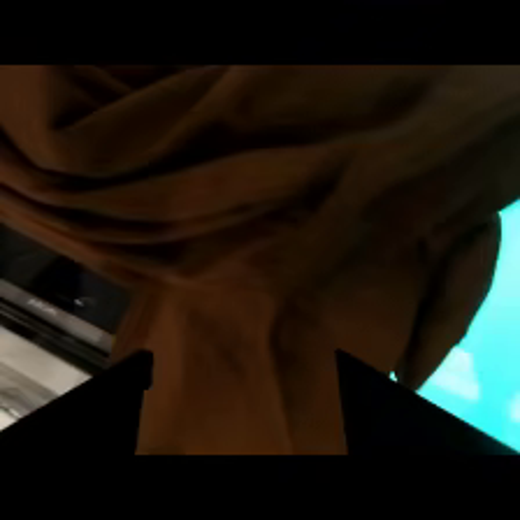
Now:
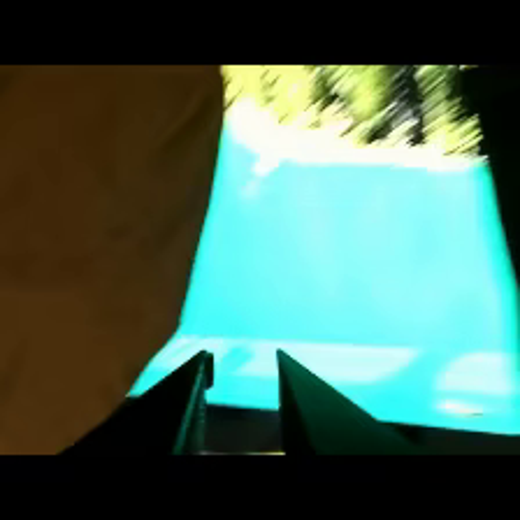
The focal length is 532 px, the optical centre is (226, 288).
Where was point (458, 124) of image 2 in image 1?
out of view
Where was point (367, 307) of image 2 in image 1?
out of view
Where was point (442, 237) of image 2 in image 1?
out of view
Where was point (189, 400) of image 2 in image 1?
on the gripper
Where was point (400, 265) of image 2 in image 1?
out of view
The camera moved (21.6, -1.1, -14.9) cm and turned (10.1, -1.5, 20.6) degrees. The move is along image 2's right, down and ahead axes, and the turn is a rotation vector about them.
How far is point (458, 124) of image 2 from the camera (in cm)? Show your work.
Match in image 1: out of view, so can't triangulate
Depth ≈ 28.9 cm
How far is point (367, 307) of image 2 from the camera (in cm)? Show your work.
Match in image 1: out of view, so can't triangulate
Depth ≈ 33.0 cm
